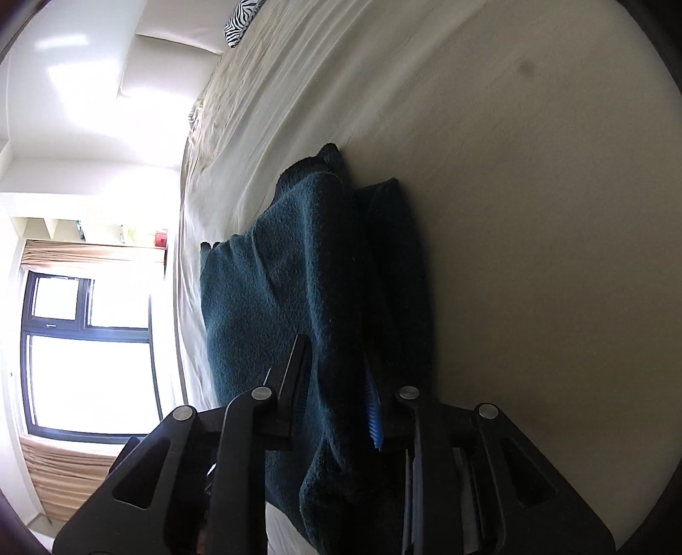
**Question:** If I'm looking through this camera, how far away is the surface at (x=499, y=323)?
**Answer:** 11.3 cm

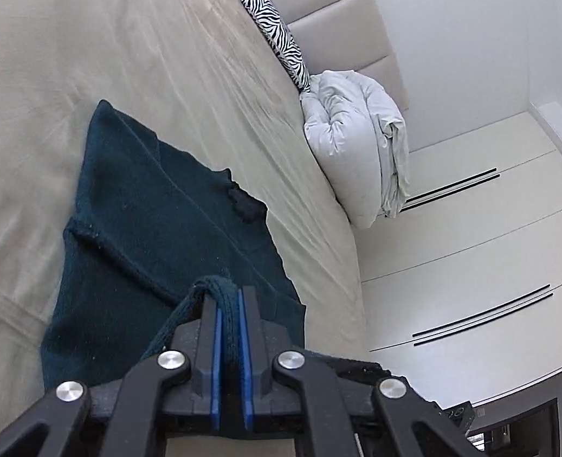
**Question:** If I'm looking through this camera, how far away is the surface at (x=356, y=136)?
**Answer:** 128.6 cm

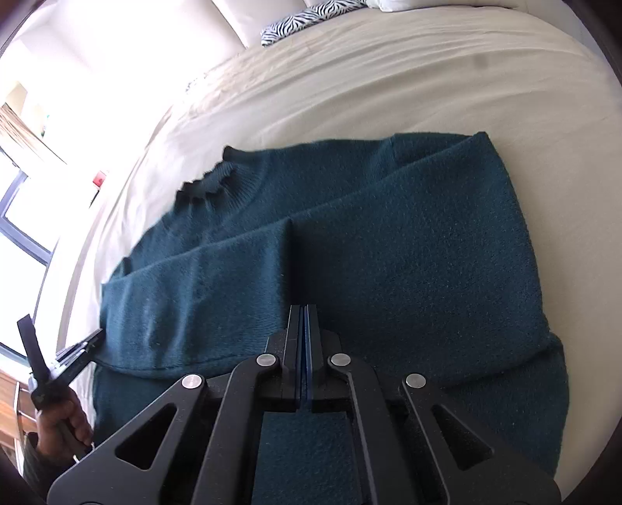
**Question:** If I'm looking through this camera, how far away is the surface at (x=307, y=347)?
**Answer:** 8.5 cm

